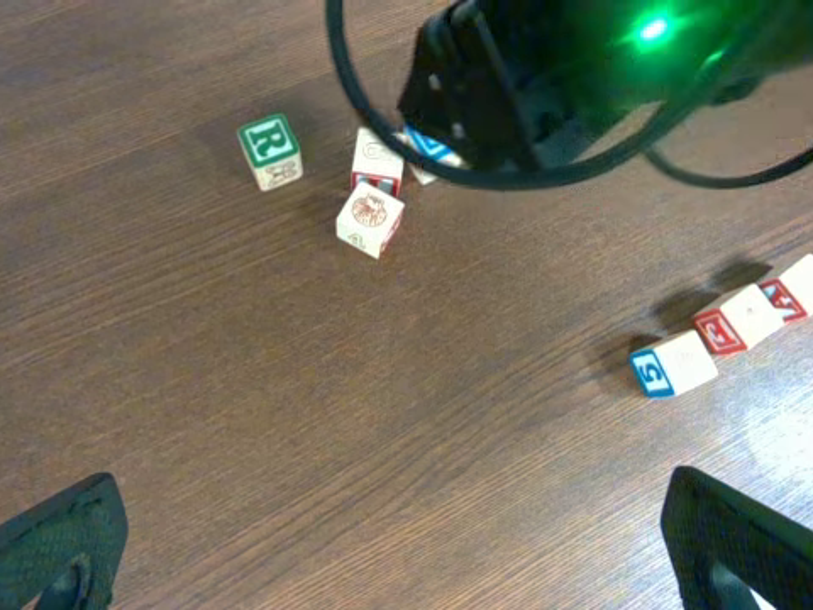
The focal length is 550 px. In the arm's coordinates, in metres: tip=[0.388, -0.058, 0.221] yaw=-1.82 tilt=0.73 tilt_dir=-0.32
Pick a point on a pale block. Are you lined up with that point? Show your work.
Pale block: pixel (368, 221)
Going straight down, the gripper lands at: (368, 470)
Offset right in the image ≈ -0.005 m
Offset up in the image ≈ 0.141 m
Image right, in the arm's axes = (cos(yaw), sin(yaw)) = (cos(-1.82), sin(-1.82)) = (-0.247, -0.969)
Image up, in the arm's axes = (-sin(yaw), cos(yaw)) = (0.969, -0.247)
Move = offset right × image right + offset up × image up = -0.005 × (-0.247, -0.969) + 0.141 × (0.969, -0.247) = (0.138, -0.030) m
New position = tip + move = (0.388, -0.058) + (0.138, -0.030) = (0.526, -0.088) m
Distance to move = √(0.138² + (-0.030)²) = 0.141 m
Lined up (within 0.02 m)? 0.141 ≥ 0.02, so no
